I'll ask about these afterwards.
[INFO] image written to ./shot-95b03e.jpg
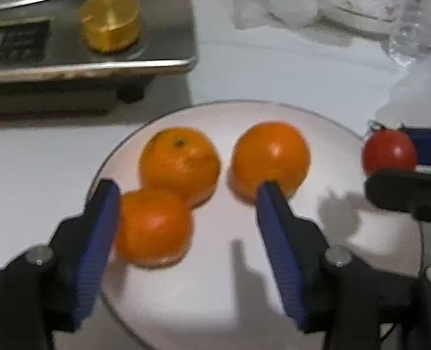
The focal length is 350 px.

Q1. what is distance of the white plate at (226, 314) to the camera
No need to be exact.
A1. 16 centimetres

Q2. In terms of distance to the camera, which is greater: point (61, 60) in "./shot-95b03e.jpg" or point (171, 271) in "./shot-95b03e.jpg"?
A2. Point (61, 60) in "./shot-95b03e.jpg"

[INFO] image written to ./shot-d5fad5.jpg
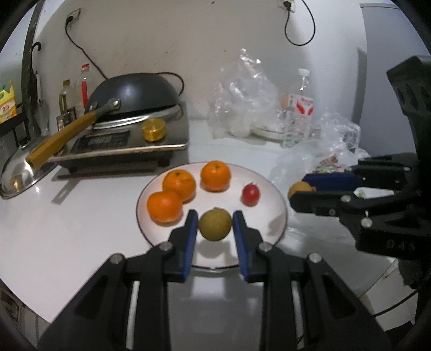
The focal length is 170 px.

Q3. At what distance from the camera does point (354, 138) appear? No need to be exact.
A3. 31 centimetres

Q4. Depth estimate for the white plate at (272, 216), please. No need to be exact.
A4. 19 centimetres

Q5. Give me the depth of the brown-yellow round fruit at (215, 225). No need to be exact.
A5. 11 centimetres

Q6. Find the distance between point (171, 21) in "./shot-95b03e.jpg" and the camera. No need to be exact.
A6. 22 centimetres

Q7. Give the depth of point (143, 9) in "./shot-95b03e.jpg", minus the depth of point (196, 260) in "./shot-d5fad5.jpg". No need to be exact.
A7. 9 centimetres

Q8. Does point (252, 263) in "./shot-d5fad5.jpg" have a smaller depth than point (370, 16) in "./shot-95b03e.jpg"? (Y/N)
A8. Y

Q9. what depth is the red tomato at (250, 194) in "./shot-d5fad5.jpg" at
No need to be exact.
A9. 21 centimetres

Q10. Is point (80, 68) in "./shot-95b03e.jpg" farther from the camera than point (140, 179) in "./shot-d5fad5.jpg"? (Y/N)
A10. N

